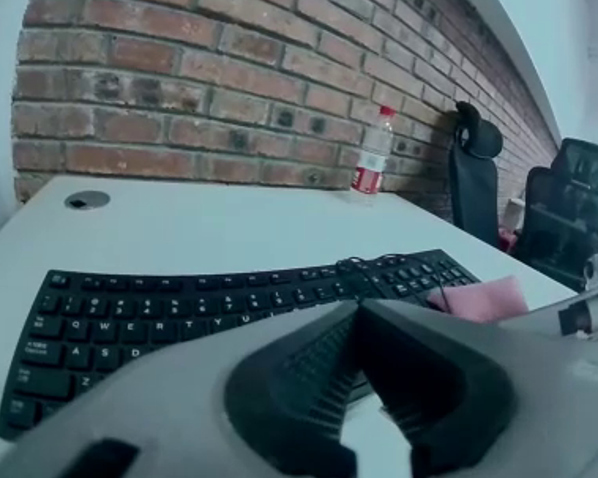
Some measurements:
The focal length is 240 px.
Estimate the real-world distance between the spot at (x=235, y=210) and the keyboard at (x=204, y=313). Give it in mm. around 233 mm
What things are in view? A black keyboard, a black cable, a pink cloth-like item and a clear bottle with a red cap are on a white desk, with black office chairs and a brick wall behind.
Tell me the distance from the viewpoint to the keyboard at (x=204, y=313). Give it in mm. around 172 mm
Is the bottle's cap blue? No, it's red.
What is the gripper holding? The gripper doesn't appear to be holding anything.
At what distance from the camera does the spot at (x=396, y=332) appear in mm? around 81 mm
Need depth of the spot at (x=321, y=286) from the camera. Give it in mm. around 220 mm
